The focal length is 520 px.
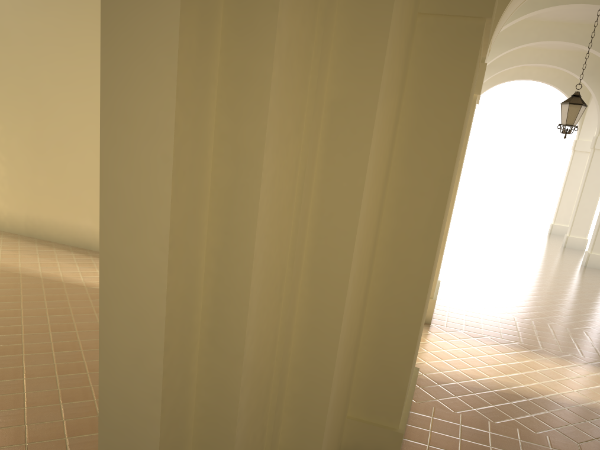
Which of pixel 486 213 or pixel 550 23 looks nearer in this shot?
pixel 550 23

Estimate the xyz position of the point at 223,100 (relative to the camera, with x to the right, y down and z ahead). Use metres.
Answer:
(-0.34, -0.55, 2.45)

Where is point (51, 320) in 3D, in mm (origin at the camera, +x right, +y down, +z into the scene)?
(-3242, 1241, 6644)

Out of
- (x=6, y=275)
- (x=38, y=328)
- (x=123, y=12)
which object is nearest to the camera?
(x=123, y=12)

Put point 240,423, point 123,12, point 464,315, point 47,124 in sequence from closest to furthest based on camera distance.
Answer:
point 123,12, point 240,423, point 464,315, point 47,124

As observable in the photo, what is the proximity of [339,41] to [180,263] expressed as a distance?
5.06ft

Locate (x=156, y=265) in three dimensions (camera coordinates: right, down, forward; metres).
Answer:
(-0.63, 0.18, 2.26)

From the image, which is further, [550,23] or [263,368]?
[550,23]

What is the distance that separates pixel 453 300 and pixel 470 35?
7177 millimetres

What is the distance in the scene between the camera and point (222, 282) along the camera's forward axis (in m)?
2.57

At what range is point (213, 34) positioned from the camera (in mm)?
2360

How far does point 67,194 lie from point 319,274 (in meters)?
8.62

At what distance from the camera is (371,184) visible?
3281 mm

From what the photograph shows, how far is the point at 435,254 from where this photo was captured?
13.0 feet

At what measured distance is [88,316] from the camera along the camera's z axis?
22.8ft

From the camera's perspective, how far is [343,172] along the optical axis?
10.2ft

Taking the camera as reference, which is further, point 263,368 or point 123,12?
point 263,368

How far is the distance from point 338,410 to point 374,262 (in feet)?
3.91

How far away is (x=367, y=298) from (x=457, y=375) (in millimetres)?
3120

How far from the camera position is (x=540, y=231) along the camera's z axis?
23.5m

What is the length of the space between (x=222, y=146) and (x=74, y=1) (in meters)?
8.87

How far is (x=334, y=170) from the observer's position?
3.11 m

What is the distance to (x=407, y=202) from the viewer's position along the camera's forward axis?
13.1ft
